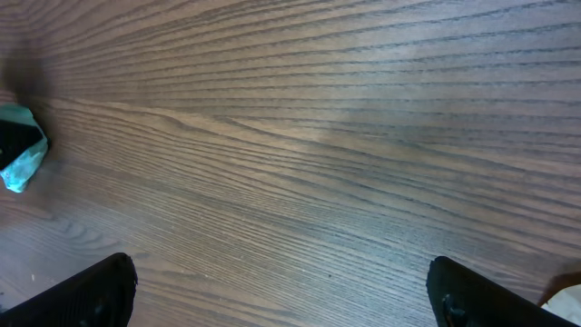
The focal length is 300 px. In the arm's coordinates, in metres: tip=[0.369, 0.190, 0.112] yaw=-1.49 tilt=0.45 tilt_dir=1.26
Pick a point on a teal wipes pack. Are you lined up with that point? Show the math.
Teal wipes pack: pixel (21, 169)
Where the gripper would land: (359, 172)
Gap right in the image ≈ -0.410 m
Gap up in the image ≈ -0.045 m
Image right, in the arm's axes = (cos(yaw), sin(yaw)) = (cos(-1.49), sin(-1.49)) = (0.081, -0.997)
Image up, in the arm's axes = (-sin(yaw), cos(yaw)) = (0.997, 0.081)
Move = gap right × image right + gap up × image up = -0.410 × (0.081, -0.997) + (-0.045) × (0.997, 0.081) = (-0.078, 0.405) m
Goal = tip + move = (0.369, 0.190) + (-0.078, 0.405) = (0.291, 0.595) m
Length of the move = √((-0.078)² + 0.405²) = 0.412 m
Lined up (within 0.02 m)? 0.412 ≥ 0.02, so no
